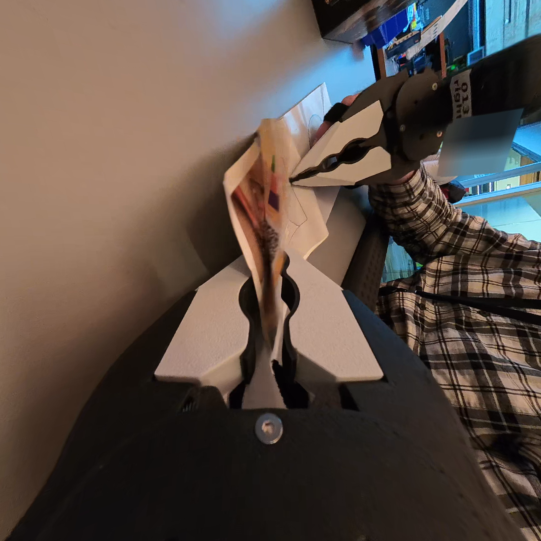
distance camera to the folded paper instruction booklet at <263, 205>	12 centimetres
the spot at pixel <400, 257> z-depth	305 centimetres
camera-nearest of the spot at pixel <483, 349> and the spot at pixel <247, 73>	The spot at pixel <247, 73>
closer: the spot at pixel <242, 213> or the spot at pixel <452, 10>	The spot at pixel <242, 213>
